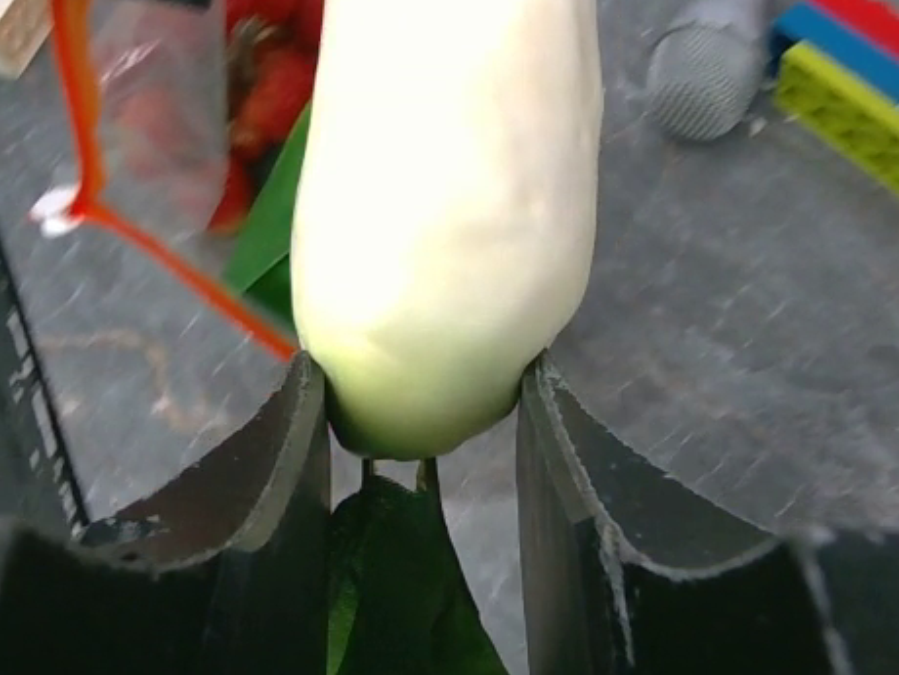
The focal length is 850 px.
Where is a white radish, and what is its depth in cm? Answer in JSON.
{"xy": [442, 237], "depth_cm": 12.3}
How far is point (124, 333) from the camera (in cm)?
38.5
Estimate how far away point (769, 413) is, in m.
0.316
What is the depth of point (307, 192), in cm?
13.4
